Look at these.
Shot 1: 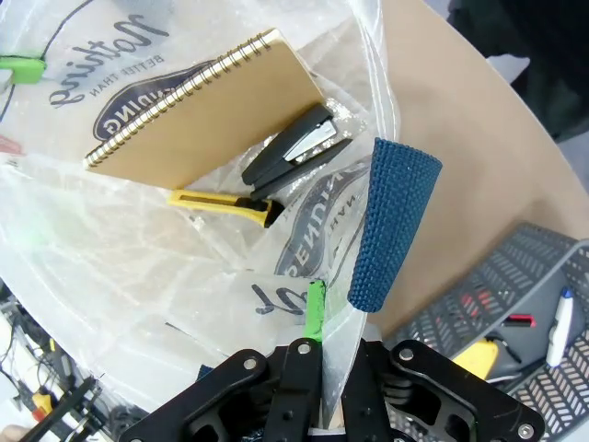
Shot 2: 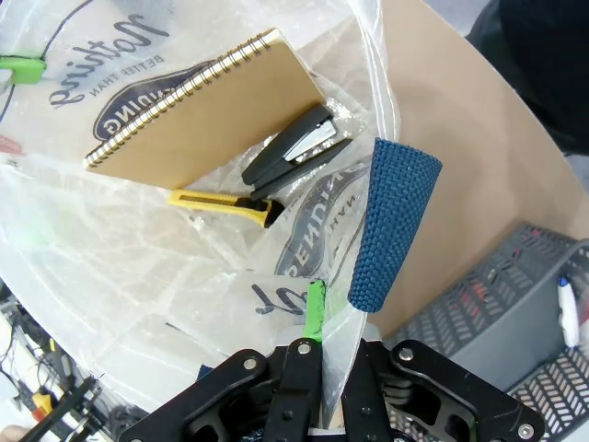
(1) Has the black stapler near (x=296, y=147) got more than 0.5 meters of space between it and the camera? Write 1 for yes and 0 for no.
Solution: 0
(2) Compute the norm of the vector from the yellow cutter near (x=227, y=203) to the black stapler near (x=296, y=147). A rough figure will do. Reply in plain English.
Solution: My estimate is 0.10 meters.
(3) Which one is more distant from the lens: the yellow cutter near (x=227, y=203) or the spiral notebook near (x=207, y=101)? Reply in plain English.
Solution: The yellow cutter is more distant.
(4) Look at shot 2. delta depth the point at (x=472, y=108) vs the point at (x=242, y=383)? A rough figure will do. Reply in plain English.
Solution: 0.22 meters, approximately.
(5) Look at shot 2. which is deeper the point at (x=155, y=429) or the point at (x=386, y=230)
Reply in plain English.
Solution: The point at (x=386, y=230), by depth.
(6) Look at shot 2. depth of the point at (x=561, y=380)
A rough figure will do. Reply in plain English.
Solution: Looks like 0.30 meters.
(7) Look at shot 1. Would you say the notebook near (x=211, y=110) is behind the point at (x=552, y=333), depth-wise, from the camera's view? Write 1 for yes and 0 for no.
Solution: 0
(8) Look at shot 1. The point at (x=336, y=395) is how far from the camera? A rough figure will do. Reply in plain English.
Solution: Looks like 0.09 meters.
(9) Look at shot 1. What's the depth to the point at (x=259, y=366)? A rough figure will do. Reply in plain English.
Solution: It's roughly 0.10 meters from the lens.
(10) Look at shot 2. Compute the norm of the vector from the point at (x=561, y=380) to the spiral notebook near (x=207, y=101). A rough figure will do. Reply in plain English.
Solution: About 0.52 meters apart.
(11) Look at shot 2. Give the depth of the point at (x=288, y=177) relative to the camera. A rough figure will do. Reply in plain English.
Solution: That's 0.33 meters.
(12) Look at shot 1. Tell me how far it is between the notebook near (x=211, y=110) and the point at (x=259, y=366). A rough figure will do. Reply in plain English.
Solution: Roughly 0.21 meters in a straight line.
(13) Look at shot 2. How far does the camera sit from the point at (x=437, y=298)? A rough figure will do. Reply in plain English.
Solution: Roughly 0.36 meters.
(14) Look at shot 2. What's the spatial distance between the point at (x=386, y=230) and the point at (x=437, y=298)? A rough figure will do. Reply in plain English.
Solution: Roughly 0.31 meters.
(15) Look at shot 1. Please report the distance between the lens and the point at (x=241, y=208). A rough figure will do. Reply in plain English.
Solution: The camera is 0.34 meters from the point at (x=241, y=208).
